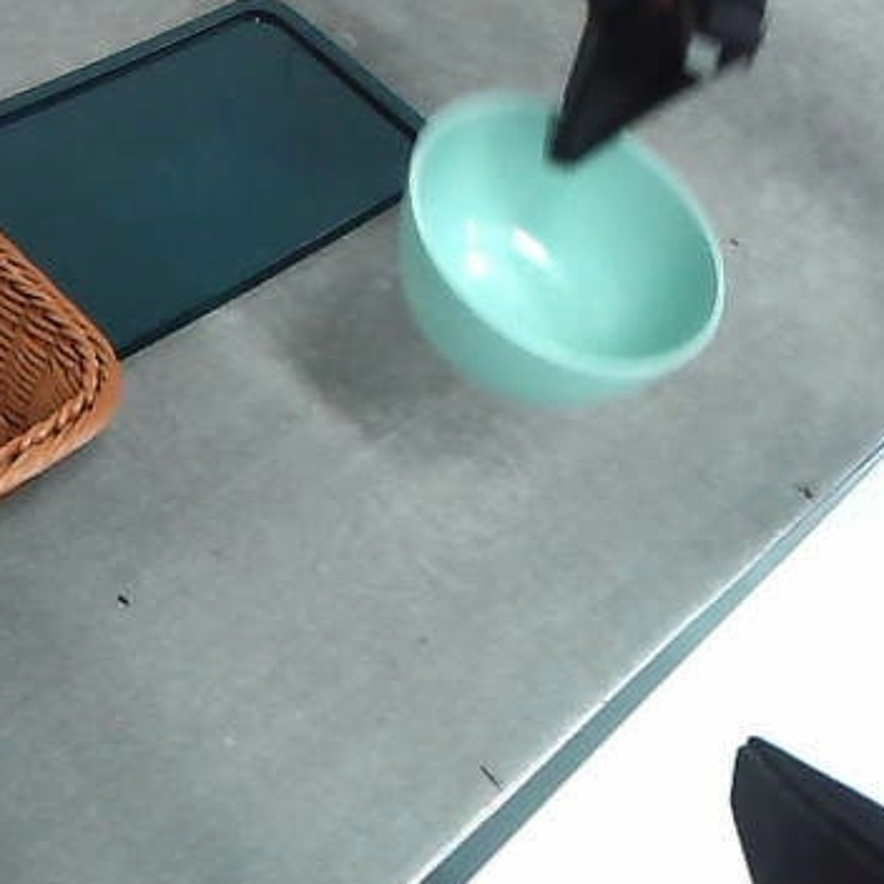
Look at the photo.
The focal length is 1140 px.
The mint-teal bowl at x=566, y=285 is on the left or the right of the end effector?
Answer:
right
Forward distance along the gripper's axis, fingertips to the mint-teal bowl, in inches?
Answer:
16
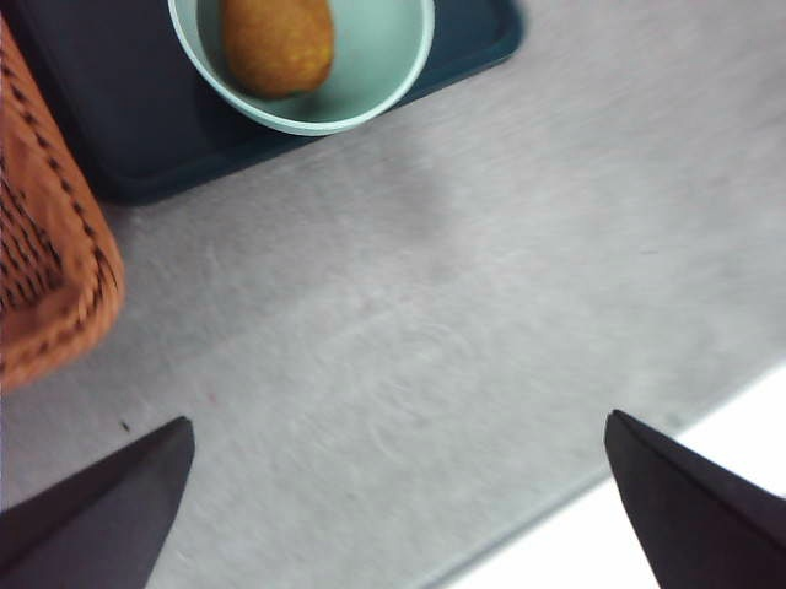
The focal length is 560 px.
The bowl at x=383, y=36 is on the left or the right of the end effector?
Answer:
left
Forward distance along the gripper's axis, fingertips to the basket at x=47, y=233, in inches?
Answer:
6
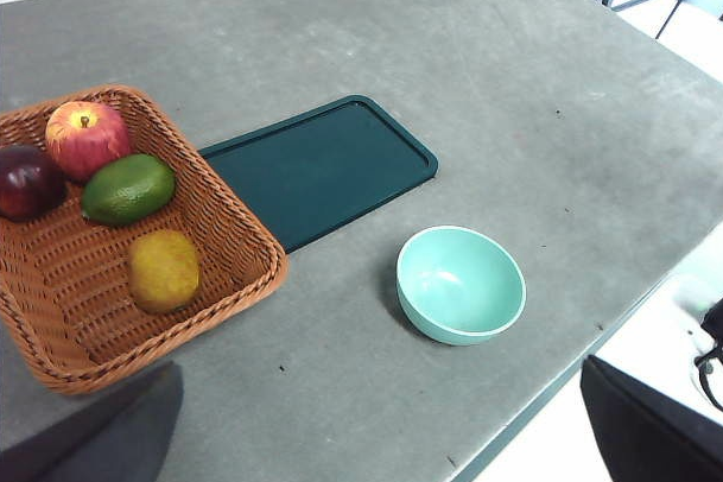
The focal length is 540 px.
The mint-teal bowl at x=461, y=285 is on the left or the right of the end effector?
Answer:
right
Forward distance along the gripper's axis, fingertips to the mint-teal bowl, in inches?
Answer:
15
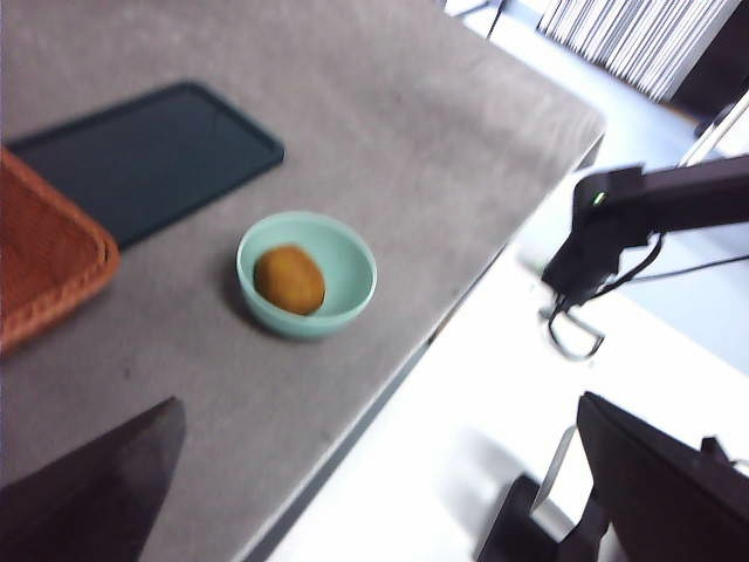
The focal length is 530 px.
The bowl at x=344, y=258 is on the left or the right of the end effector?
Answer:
left
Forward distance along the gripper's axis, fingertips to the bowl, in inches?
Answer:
15
